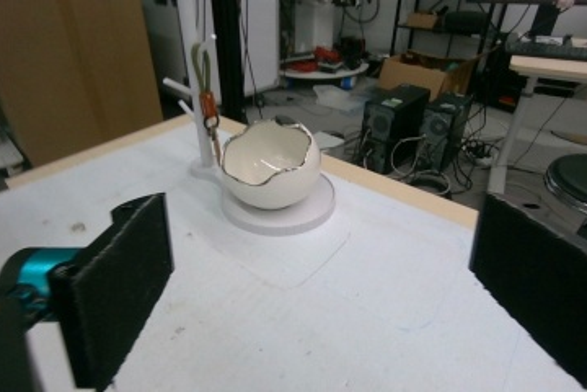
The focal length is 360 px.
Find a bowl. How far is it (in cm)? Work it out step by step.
Pixel: (269, 157)
Edge pixels: (220, 164), (318, 164)
Size in the image = 318 − 220 = 98 px
Actual size ≈ 13.0 cm
Depth = focal length × actual size / size in the image = 360 × 13.0 / 98 = 47.8 cm
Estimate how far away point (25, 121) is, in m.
1.704
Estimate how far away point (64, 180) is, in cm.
58.2
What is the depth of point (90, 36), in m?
1.700
